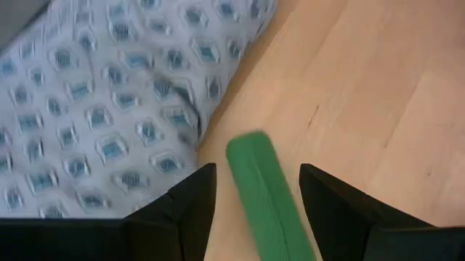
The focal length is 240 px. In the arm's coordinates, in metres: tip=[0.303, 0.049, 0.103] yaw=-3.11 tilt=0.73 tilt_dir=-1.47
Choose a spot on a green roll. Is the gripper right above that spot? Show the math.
Green roll: at (262, 192)
Spot straight below the gripper: (254, 191)
Gap right in the picture ≈ 0.005 m
Gap up in the picture ≈ -0.001 m
Picture right, in the arm's axes = (cos(yaw), sin(yaw)) = (cos(-3.11), sin(-3.11)) = (-1.000, -0.032)
Picture up, in the arm's axes = (-sin(yaw), cos(yaw)) = (0.032, -1.000)
Move = gap right · picture right + gap up · picture up = 0.005 · (-1.000, -0.032) + (-0.001) · (0.032, -1.000) = (-0.005, 0.001) m
Target = tip + move = (0.303, 0.049) + (-0.005, 0.001) = (0.298, 0.050) m
Length of the move = √((-0.005)² + 0.001²) = 0.005 m
Lined up (within 0.02 m)? 0.005 < 0.02, so yes
